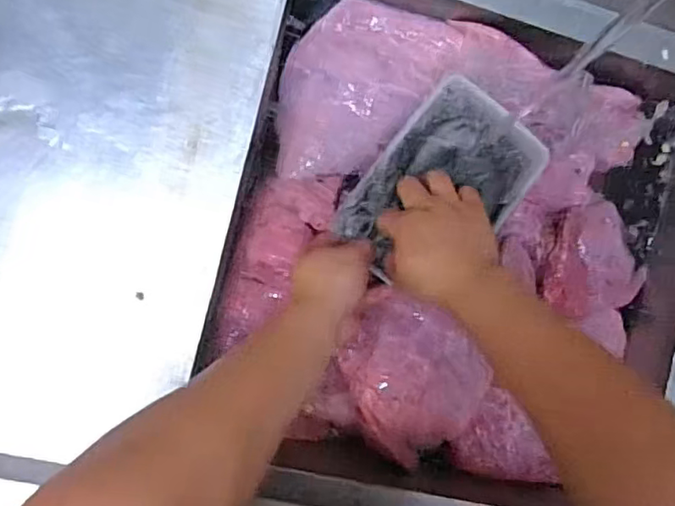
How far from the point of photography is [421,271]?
47.6 centimetres

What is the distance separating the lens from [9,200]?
50.1cm

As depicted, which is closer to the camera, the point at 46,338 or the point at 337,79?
the point at 46,338

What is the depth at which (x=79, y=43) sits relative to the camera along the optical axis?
1.646ft

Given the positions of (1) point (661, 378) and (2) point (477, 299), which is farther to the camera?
(1) point (661, 378)

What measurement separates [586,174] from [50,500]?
1.897 ft

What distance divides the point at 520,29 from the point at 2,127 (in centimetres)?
46.2

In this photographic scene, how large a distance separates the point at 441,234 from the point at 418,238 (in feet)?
0.07

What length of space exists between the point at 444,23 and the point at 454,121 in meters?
0.10

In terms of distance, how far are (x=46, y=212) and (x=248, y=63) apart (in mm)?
210

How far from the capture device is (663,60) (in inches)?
21.92

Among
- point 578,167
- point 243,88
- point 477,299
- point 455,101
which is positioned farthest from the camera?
point 578,167

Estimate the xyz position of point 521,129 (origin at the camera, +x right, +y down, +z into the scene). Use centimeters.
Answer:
(18.4, -12.4, 57.4)

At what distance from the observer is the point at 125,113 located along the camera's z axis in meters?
0.51

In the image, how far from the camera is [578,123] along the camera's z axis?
0.60 metres

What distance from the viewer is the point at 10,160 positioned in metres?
0.50

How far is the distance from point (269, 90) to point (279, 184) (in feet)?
0.31

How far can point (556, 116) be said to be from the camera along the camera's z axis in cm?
60.1

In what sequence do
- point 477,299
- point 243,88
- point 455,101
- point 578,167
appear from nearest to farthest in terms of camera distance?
point 477,299, point 243,88, point 455,101, point 578,167

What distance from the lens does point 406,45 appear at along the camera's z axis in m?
0.58

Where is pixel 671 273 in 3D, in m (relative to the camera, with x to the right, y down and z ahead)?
(0.355, 0.022, 0.601)

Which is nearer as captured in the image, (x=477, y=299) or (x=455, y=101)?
(x=477, y=299)

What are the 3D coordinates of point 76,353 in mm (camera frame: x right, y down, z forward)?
(-222, 86, 519)
